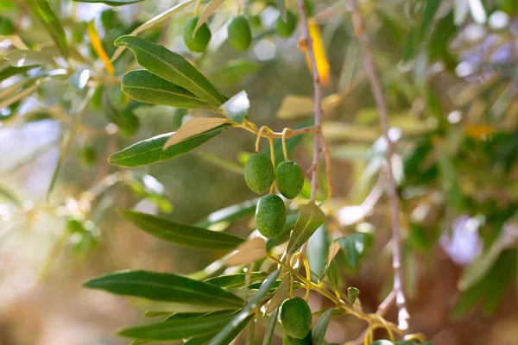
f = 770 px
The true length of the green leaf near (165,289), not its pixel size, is 2.5 inches.
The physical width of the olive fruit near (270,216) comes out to 0.5 inches.
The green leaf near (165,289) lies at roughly 12.1 inches from the camera.
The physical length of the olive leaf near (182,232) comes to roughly 2.2 inches.
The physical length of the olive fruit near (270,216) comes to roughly 0.7 inches.
